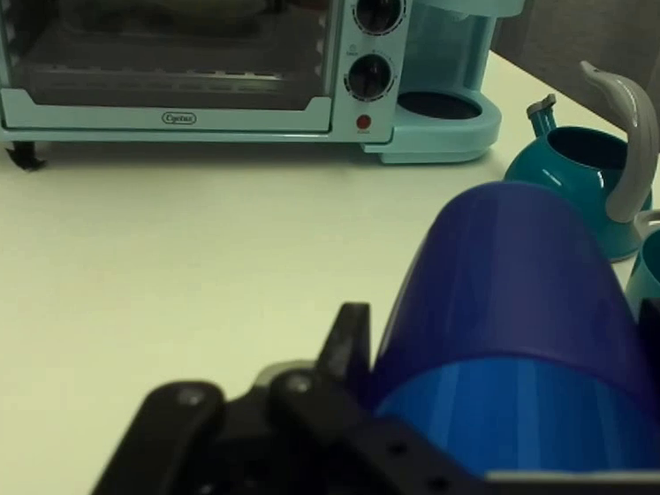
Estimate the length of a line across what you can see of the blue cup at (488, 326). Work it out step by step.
Actual span: about 5.7 cm
Opposite edges: (386, 327), (634, 326)
Span in pixels = sqrt((634 - 386)^2 + (327 - 326)^2) = 248 px
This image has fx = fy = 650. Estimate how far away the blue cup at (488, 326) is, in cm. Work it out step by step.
Depth = focal length * actual span / span in pixels = 650 * 5.7 / 248 = 14.9 cm
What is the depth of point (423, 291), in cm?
15.8
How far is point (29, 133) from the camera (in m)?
0.48
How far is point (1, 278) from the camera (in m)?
0.38
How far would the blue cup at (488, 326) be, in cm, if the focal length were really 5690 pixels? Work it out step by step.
Depth = focal length * actual span / span in pixels = 5690 * 5.7 / 248 = 130.8 cm
